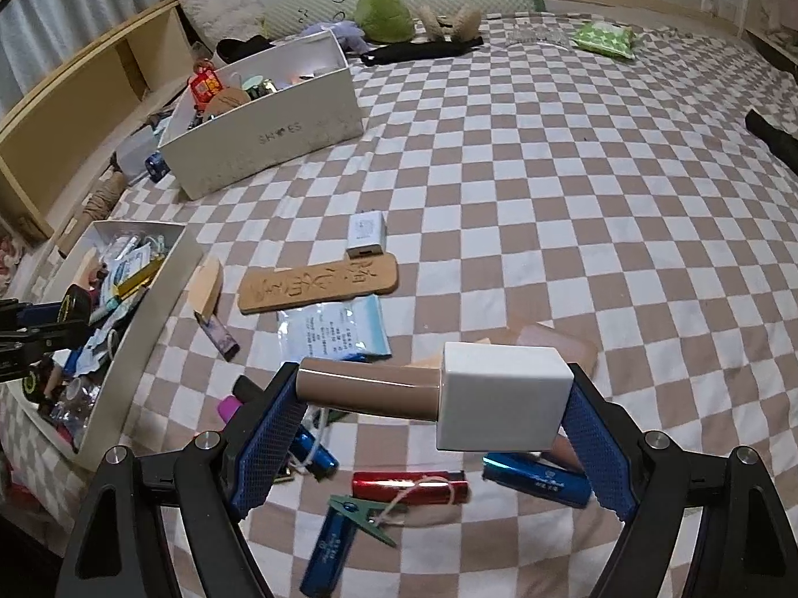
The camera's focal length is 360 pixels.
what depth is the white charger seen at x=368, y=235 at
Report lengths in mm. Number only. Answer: 338
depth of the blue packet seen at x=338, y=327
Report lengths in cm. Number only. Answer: 29.0
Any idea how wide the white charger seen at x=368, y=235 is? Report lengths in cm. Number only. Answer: 3.8
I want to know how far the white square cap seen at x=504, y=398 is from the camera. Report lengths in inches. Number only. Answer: 3.6
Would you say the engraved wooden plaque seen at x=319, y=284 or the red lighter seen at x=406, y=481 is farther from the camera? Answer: engraved wooden plaque
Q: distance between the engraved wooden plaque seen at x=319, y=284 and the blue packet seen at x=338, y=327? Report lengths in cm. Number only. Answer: 5.8
